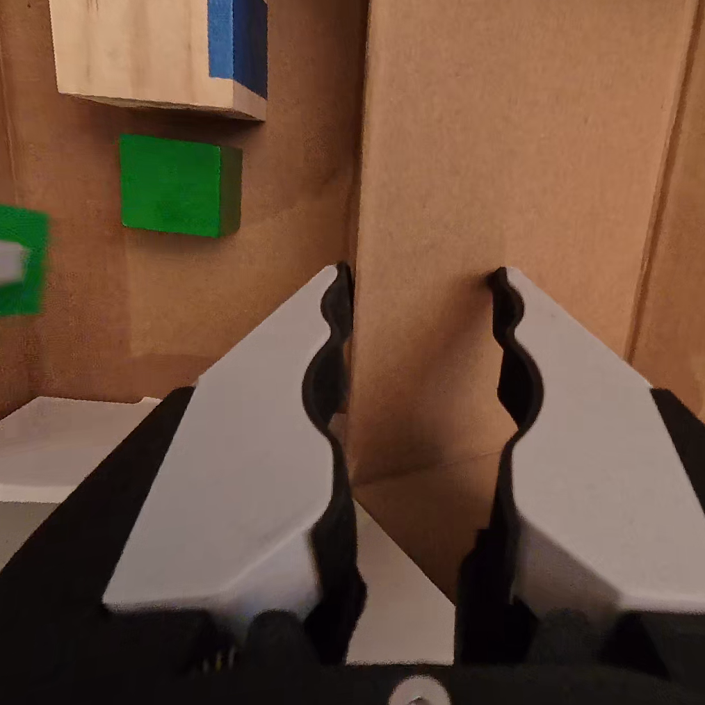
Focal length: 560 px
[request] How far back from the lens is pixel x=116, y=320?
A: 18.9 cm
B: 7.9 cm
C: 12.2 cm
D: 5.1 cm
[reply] A
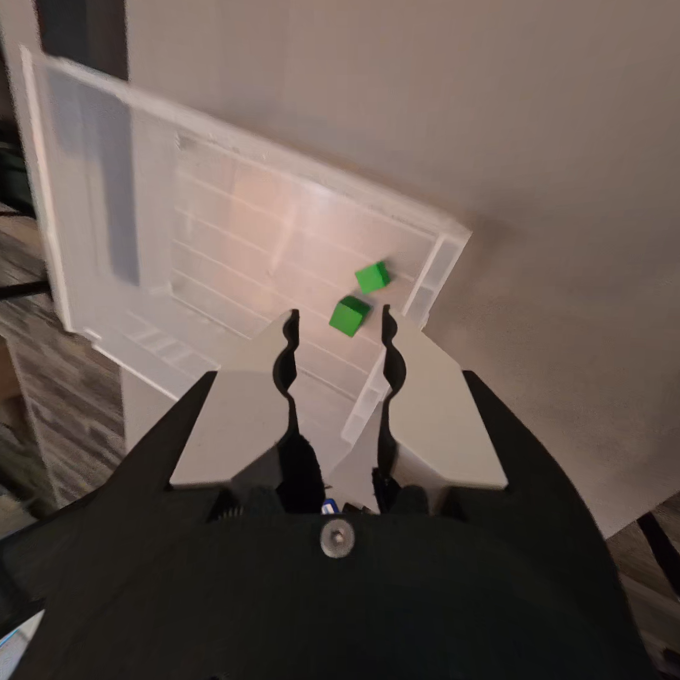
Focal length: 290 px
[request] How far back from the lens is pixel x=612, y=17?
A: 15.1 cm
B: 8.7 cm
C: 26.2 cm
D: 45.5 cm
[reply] A
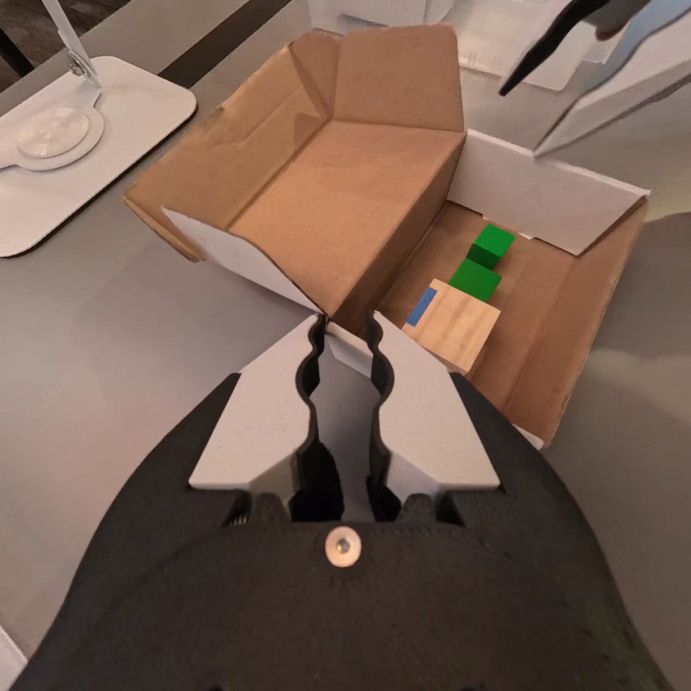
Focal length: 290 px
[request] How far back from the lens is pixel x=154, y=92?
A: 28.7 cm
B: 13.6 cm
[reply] A
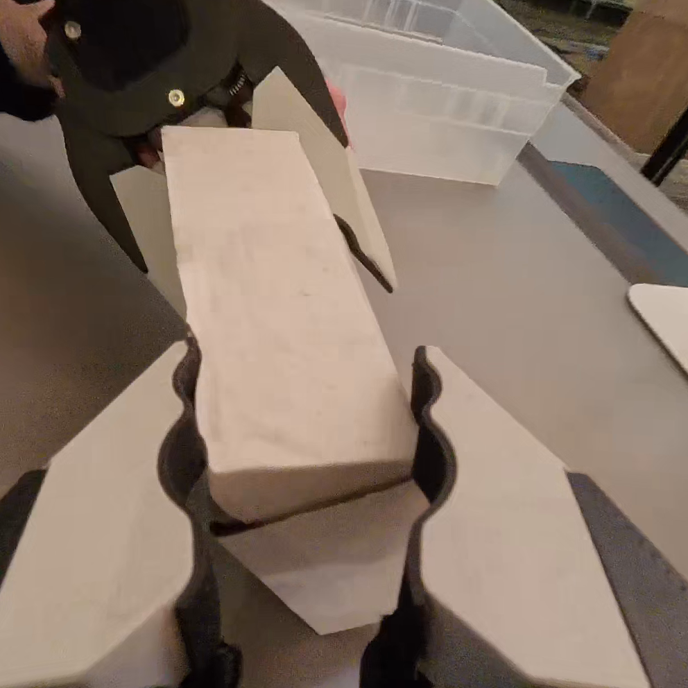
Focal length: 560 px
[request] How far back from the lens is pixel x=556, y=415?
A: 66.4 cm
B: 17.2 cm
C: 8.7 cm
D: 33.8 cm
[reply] D
